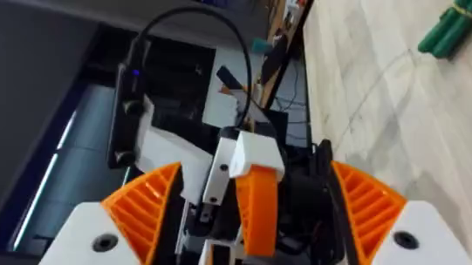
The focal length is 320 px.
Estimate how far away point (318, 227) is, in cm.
47.2
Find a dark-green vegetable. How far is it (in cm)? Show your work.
Pixel: (453, 25)
Endpoints: (440, 15), (466, 36)
Span in the image = sqrt((466 - 440)^2 + (36 - 15)^2) = 33 px
Real span: about 2.8 cm
Depth = focal length * real span / span in the image = 320 * 2.8 / 33 = 27.2 cm
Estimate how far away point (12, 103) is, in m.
2.40
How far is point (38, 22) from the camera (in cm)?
261.3
